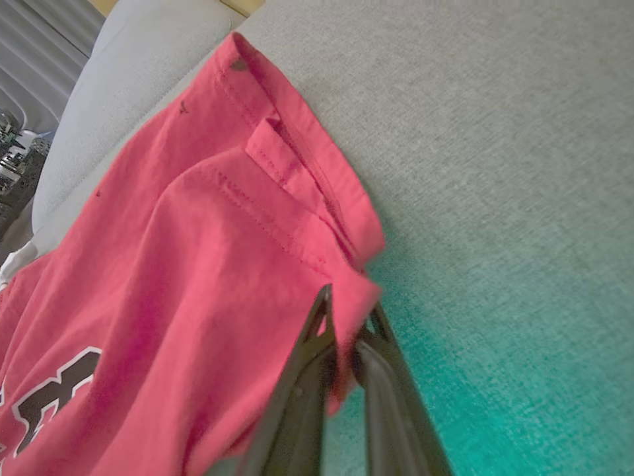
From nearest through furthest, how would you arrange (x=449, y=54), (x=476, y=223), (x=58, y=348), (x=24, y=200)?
(x=476, y=223) < (x=449, y=54) < (x=58, y=348) < (x=24, y=200)

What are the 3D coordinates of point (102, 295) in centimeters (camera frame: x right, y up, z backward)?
(-11.9, -3.2, -18.7)

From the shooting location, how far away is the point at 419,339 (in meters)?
0.107

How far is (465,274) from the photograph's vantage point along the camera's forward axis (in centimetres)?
10.7

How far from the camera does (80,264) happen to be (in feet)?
0.642

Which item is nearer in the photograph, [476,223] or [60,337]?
[476,223]

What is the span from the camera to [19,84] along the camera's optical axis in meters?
3.016

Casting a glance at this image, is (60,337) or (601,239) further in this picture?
(60,337)

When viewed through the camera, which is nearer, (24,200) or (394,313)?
(394,313)

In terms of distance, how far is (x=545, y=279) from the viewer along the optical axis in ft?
0.314

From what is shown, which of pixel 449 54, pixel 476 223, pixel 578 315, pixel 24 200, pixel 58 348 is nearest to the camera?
pixel 578 315

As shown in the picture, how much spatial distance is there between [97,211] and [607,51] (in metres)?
0.252

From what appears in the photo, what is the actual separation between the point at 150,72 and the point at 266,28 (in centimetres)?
38.9

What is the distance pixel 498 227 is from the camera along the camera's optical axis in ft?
0.353

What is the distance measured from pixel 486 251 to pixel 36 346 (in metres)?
0.248

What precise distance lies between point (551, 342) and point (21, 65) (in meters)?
4.125

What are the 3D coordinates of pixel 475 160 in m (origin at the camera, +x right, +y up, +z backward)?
(0.060, 0.029, -0.121)

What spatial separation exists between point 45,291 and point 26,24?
3803 mm

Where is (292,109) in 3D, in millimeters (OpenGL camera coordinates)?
(-12, 63, -168)

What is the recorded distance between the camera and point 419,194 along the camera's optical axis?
0.415 feet

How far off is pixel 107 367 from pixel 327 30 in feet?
0.744

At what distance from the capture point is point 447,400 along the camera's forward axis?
0.096 m

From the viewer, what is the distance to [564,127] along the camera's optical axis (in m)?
0.110
